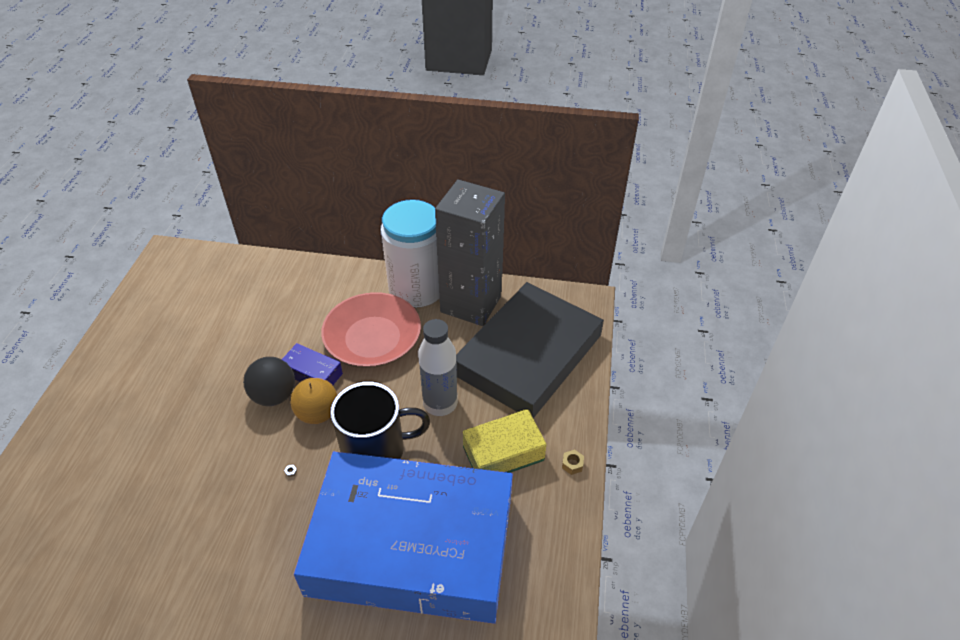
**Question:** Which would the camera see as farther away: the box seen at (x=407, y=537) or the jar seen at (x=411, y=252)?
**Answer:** the jar

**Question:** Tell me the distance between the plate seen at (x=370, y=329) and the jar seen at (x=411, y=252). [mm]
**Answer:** about 138mm

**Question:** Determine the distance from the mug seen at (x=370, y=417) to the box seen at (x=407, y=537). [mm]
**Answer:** about 204mm

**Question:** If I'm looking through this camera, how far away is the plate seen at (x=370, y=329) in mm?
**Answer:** about 1096mm

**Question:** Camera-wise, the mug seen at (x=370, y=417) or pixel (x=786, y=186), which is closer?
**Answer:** the mug seen at (x=370, y=417)

